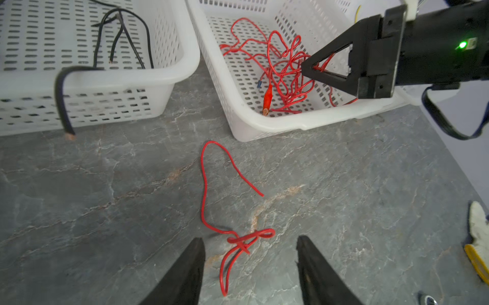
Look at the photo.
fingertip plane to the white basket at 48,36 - 198 mm
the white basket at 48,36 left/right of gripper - left
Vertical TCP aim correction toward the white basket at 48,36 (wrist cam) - up
